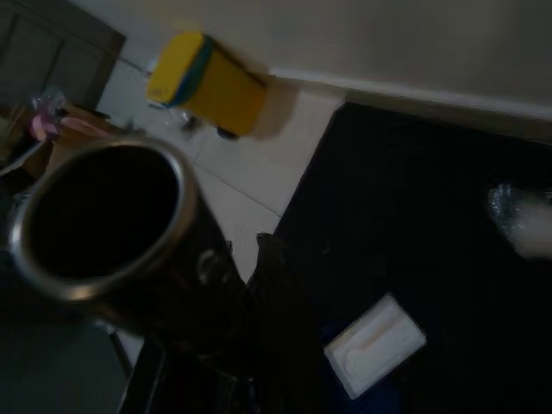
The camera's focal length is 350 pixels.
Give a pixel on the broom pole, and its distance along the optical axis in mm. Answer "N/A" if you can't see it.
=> N/A
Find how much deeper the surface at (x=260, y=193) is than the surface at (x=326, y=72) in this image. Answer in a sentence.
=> Relative to the surface at (x=326, y=72), the surface at (x=260, y=193) is further back by 230 mm.
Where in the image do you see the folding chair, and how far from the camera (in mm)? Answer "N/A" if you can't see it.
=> N/A
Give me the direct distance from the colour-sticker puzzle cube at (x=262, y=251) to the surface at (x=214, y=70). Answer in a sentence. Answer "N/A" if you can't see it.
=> N/A
